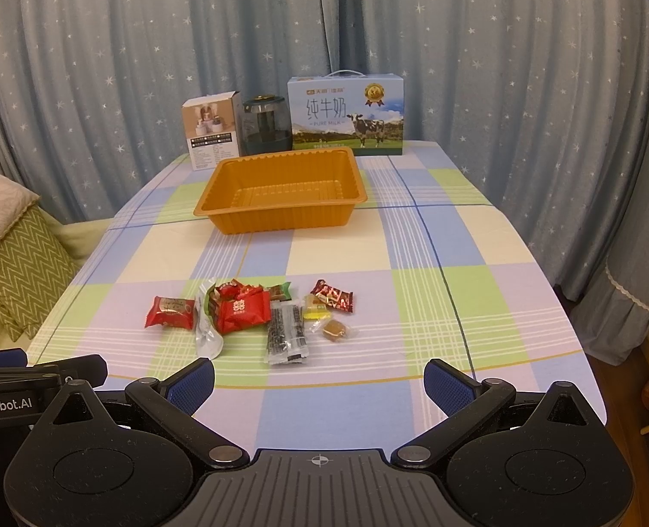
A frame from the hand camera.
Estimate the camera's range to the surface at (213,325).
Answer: Approx. 352 mm.
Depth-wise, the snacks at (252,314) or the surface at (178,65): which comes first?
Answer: The snacks at (252,314).
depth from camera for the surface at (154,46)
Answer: Approx. 732 mm.
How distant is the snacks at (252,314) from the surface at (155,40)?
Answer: Approx. 954 mm.
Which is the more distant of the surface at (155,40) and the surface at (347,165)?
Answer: The surface at (155,40).
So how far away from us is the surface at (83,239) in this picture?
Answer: Approx. 1003 mm.
